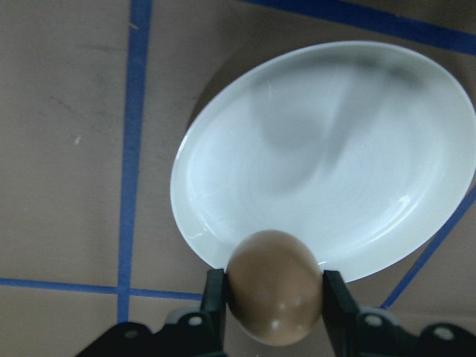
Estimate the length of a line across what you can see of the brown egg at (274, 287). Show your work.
True size: about 3.6 cm
Opposite edges: (231, 290), (321, 285)
Apparent size = sqrt((321 - 231)^2 + (290 - 285)^2) = 90 px
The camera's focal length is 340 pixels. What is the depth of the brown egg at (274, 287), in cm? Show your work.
Depth = focal length * true size / apparent size = 340 * 3.6 / 90 = 13.6 cm
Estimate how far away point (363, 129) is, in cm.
20.6
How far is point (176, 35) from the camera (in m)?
0.172
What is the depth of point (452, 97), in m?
0.188
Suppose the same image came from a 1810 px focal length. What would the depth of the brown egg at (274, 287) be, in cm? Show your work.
Depth = focal length * true size / apparent size = 1810 * 3.6 / 90 = 72.4 cm
